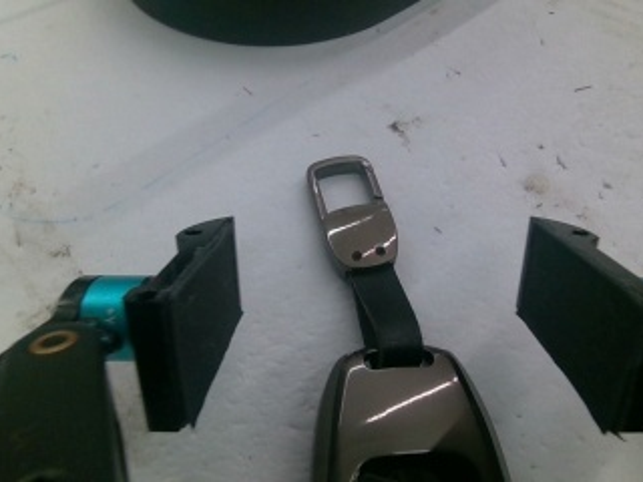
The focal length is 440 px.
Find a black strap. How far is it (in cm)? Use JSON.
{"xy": [384, 310], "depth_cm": 10.8}
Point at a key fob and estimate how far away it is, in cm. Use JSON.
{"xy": [404, 430], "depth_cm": 8.8}
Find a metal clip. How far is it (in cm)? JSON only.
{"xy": [360, 229], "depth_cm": 12.6}
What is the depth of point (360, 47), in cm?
18.2
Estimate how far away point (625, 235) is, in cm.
13.8
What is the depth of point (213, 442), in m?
0.103
